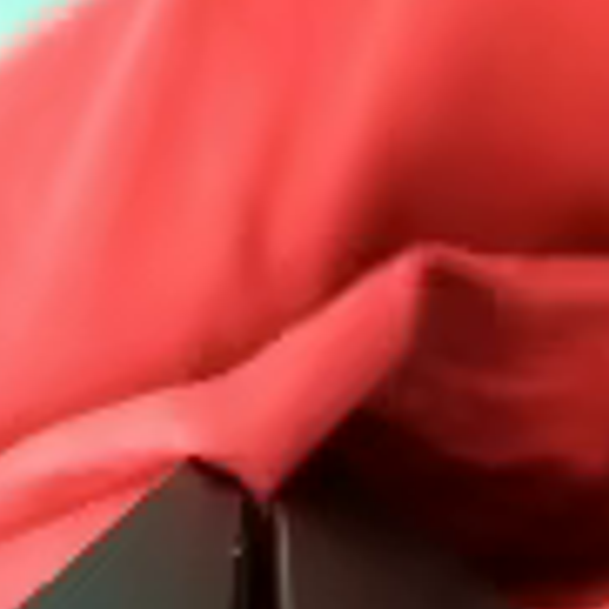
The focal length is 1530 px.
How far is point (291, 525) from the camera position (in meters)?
0.138

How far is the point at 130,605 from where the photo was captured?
0.393ft

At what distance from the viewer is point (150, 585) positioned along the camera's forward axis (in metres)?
0.123

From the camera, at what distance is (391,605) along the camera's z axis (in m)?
0.120

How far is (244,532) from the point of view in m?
0.138
